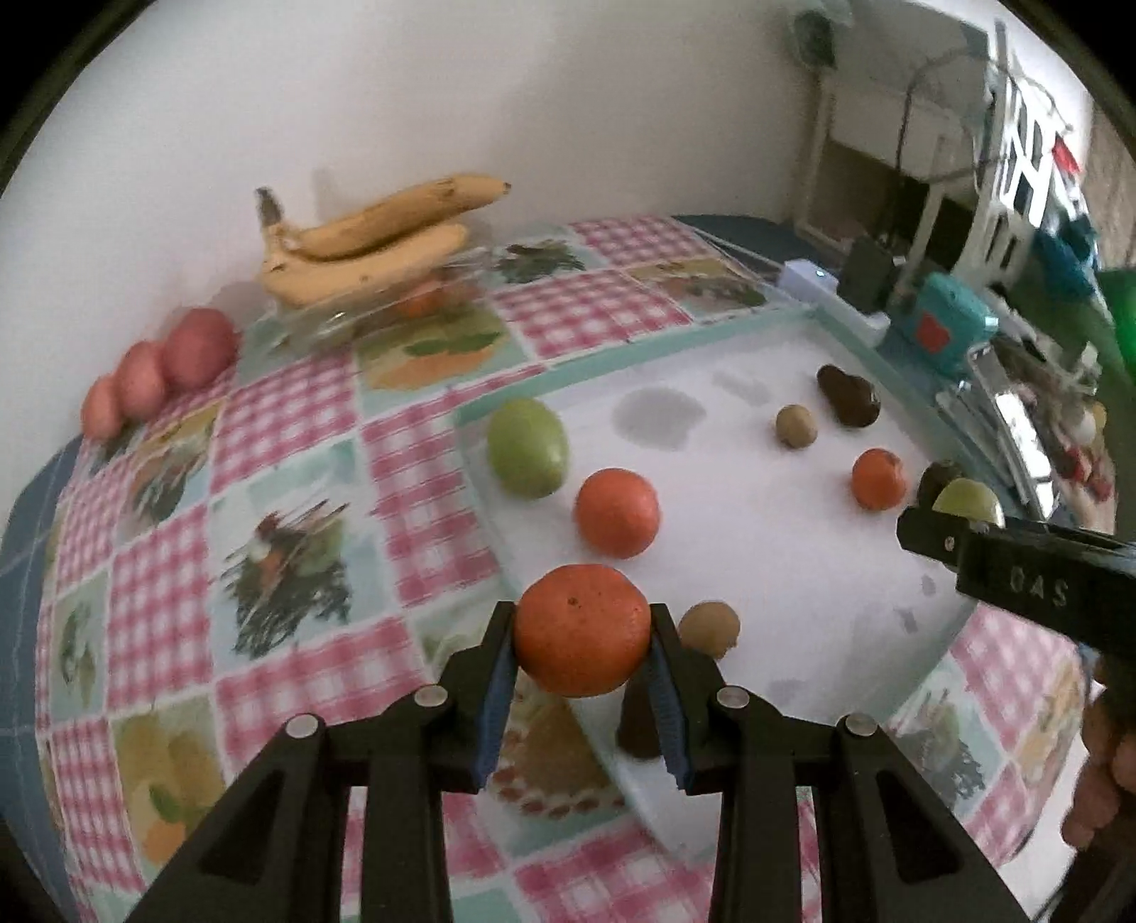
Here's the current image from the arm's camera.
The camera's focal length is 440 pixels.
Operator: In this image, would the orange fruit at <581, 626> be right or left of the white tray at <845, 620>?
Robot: left
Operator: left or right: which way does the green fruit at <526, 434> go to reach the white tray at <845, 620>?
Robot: right
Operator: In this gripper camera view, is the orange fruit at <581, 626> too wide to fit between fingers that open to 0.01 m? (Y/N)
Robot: Y
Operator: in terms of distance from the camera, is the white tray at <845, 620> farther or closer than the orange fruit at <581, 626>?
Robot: farther
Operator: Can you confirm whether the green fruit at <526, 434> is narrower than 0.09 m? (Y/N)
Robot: Y
